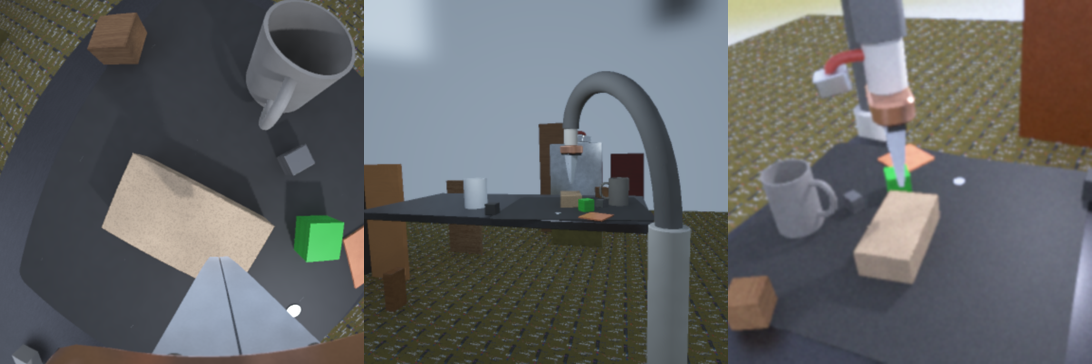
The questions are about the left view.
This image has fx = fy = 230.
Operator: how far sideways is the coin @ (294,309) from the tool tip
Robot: Right by 10.4 cm
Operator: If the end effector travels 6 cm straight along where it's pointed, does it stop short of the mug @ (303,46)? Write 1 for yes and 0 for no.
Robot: 0
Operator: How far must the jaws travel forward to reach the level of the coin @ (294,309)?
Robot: 7.7 cm
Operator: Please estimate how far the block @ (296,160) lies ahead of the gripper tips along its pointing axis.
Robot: 5.4 cm
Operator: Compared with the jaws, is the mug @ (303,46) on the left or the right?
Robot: Right
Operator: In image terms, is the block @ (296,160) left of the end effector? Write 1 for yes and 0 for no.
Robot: 0
